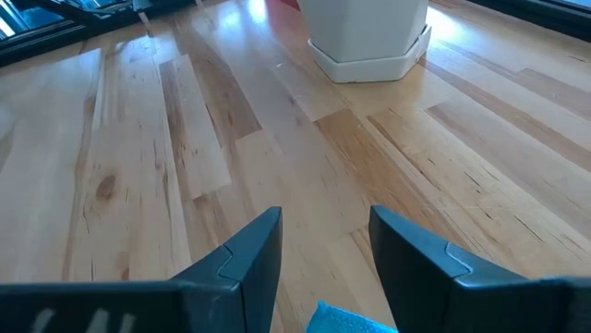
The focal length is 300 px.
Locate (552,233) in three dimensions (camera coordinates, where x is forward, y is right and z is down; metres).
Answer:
(0.173, 0.147, 0.038)

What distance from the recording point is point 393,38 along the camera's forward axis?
269 millimetres

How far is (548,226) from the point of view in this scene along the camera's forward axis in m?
0.176

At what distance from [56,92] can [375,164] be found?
0.461 metres

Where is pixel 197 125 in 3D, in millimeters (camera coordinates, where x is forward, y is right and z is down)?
(309, -107, -45)

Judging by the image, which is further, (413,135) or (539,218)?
(413,135)

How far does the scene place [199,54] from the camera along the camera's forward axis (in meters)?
0.423

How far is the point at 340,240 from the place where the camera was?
0.195 metres

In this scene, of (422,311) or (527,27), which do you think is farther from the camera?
(527,27)

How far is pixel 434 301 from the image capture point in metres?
0.065

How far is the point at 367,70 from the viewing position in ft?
0.963

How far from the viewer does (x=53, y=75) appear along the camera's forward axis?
1.530 feet

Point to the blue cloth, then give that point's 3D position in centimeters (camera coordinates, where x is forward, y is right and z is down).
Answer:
(346, 318), at (15.1, 2.3, 7.6)

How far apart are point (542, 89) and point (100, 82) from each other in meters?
0.521

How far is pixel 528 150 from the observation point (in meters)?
0.215

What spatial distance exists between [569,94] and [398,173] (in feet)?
0.534

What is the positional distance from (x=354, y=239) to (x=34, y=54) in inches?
26.24

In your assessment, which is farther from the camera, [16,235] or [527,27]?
[527,27]
